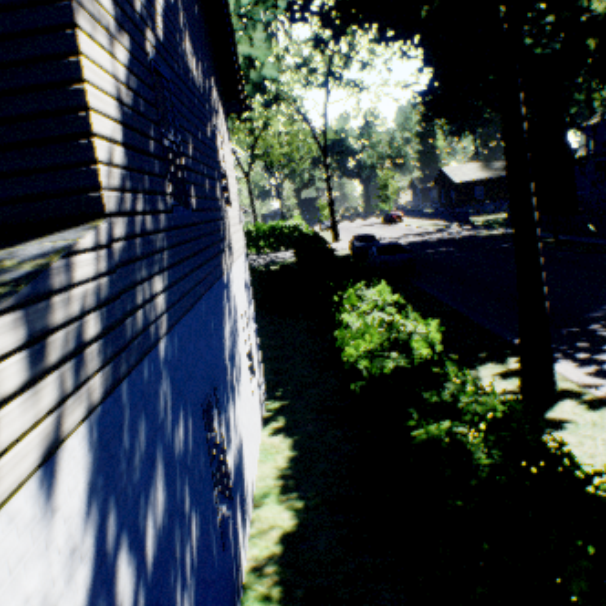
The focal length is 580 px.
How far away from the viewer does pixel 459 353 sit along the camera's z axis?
51.1 feet

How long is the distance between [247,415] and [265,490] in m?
1.20

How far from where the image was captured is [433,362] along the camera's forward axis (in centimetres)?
859

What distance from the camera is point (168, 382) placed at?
15.3 feet

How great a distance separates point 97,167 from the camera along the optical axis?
3.48 meters

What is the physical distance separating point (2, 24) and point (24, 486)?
9.14 ft

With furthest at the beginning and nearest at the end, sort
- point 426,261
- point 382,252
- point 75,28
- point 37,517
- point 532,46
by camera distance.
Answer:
point 532,46 → point 426,261 → point 382,252 → point 75,28 → point 37,517

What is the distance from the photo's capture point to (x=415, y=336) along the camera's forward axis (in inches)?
377

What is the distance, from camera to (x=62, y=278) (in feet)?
8.99

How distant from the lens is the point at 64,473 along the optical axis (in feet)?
8.34

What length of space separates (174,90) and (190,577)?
16.5 feet

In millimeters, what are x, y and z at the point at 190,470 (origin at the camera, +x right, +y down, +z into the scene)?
(-998, 1433, 5083)

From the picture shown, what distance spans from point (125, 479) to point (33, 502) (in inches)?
44.5

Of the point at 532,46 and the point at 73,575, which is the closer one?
the point at 73,575

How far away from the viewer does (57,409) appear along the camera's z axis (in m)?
2.53

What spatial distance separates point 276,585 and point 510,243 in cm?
3604

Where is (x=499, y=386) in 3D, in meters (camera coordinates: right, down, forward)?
(4.00, 1.68, 12.85)

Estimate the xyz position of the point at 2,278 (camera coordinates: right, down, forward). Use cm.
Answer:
(-135, -11, 247)

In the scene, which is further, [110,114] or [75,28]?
[110,114]

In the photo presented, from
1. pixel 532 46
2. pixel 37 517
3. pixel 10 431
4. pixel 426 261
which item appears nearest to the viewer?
pixel 10 431

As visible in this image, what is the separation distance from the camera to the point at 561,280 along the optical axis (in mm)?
24470

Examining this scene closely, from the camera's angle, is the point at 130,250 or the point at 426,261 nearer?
the point at 130,250

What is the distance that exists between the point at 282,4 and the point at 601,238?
24.0m
